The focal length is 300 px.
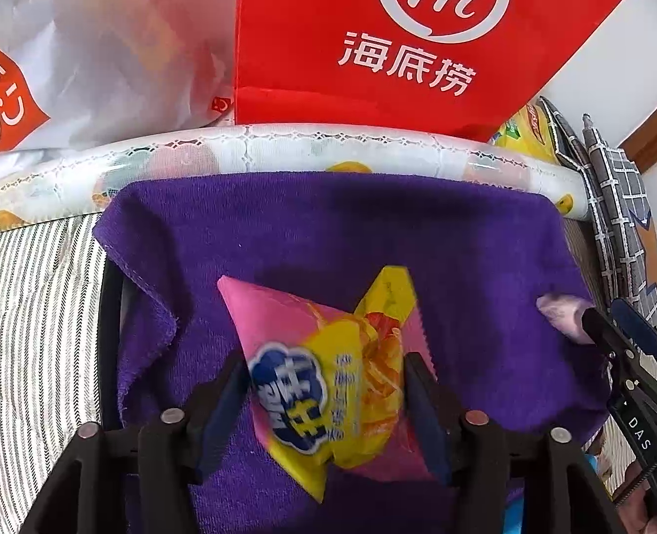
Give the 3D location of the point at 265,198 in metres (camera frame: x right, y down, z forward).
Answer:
(-0.036, -0.039, 0.167)

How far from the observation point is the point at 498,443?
5.8cm

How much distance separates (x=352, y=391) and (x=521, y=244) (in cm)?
21.6

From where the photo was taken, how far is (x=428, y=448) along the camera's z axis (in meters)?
0.073

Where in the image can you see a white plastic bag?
[72,67]

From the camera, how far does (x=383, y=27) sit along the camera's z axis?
0.454ft

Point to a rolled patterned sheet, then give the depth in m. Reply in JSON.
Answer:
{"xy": [270, 141], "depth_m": 0.158}

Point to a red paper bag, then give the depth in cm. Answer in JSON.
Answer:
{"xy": [394, 43], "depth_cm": 14.9}

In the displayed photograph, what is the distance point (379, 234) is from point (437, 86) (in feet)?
0.387

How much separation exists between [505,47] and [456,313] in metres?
0.189

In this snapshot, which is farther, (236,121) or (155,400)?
(236,121)

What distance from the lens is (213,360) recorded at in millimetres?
142

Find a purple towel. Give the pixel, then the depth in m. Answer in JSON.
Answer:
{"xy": [369, 240], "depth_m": 0.190}

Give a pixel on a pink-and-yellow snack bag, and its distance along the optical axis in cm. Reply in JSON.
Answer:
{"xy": [320, 388], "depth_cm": 8.9}

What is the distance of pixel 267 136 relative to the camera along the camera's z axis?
15.7 cm

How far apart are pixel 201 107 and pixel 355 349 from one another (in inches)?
8.31

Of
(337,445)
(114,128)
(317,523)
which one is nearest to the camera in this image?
(337,445)

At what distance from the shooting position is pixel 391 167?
0.594 ft

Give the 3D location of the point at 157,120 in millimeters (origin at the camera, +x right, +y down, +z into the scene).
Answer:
(-113, -100, 163)

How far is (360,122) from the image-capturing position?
20.9 centimetres

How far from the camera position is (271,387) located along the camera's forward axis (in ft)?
0.295
